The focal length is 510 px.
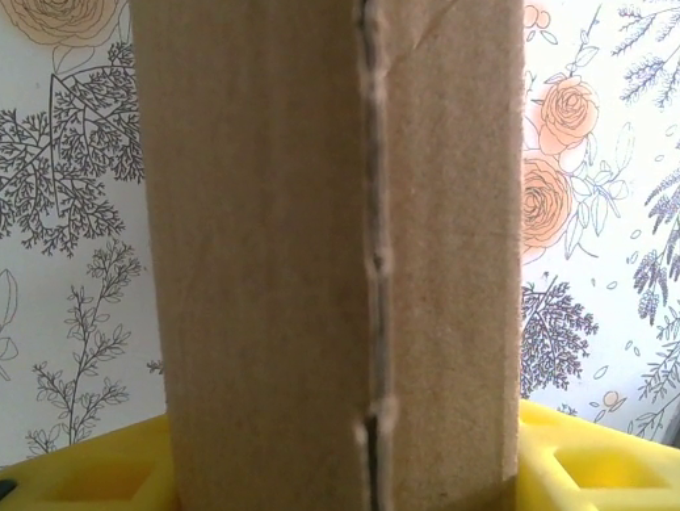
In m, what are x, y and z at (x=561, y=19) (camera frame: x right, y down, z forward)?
(0.091, -0.097, 0.203)

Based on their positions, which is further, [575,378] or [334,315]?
[575,378]

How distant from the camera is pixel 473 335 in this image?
0.198ft

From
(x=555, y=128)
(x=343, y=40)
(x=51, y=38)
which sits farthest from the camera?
(x=555, y=128)

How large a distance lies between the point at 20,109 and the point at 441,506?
0.616 ft

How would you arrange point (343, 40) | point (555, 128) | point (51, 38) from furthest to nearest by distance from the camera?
point (555, 128)
point (51, 38)
point (343, 40)

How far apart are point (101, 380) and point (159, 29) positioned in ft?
0.559

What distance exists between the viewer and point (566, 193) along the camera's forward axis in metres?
0.215

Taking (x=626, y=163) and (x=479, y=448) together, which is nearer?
(x=479, y=448)

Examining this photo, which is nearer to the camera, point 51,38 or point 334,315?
point 334,315

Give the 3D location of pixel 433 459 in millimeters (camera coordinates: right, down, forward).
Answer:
(11, 24, 61)

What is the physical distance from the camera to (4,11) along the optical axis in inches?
6.75

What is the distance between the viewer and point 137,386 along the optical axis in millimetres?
199

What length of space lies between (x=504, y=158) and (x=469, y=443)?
34mm

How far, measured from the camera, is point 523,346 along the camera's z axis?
22.4 centimetres

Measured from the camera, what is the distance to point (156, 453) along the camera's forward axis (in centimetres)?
7.1

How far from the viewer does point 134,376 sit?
0.650ft

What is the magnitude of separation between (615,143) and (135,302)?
207 mm

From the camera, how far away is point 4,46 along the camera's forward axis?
0.173 m

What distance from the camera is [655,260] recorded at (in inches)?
8.96

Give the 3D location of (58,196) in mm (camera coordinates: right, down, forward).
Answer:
(-101, -21, 184)

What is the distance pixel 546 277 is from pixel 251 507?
0.618 feet

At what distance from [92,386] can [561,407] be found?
0.198 metres
